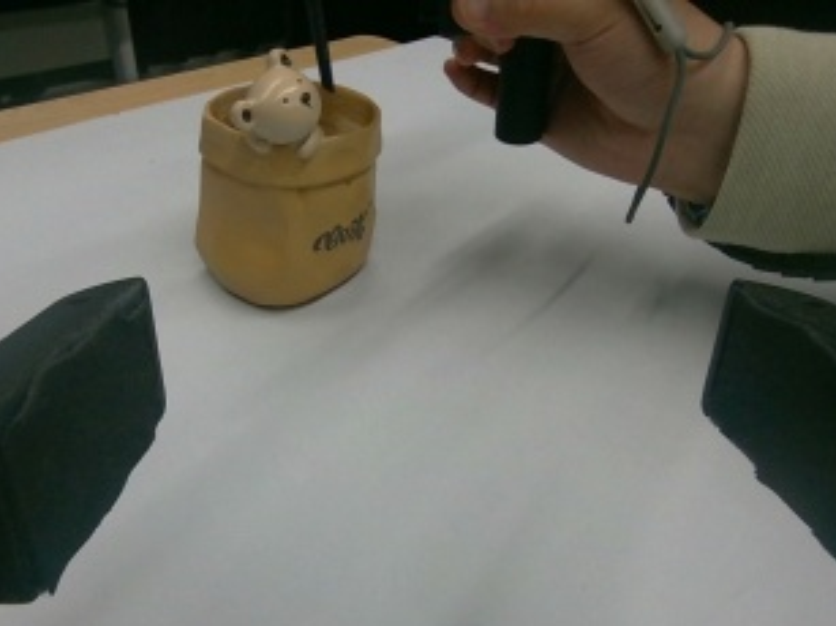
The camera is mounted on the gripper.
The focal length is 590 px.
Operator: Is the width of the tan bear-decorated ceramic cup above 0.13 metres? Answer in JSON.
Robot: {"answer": false}
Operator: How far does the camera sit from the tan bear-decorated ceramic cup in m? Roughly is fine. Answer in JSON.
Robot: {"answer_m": 0.24}
